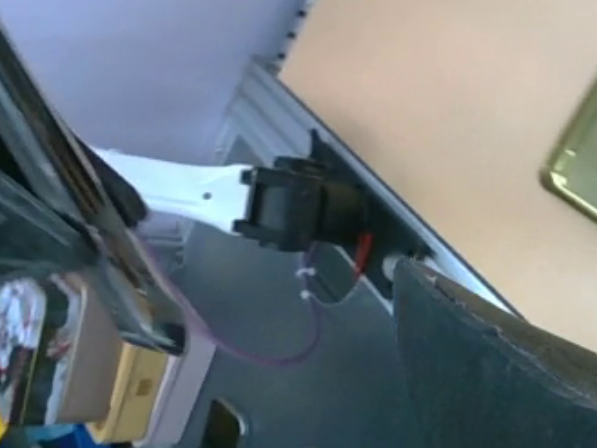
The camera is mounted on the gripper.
1. Tell me which of the point at column 467, row 138 and the point at column 231, row 31 sits nearer to the lens.
The point at column 467, row 138
2. If you measured straight from the point at column 467, row 138 to the point at column 251, row 64 with a ruler, what would you get?
366 mm
3. Where along the depth axis is the point at column 78, row 316, counting from the camera?
817 mm
4. I want to know how far the point at column 218, row 251 is from the camera.
948 mm
5. Can you tell how far the point at column 371, row 245 is from the camera?
736 mm
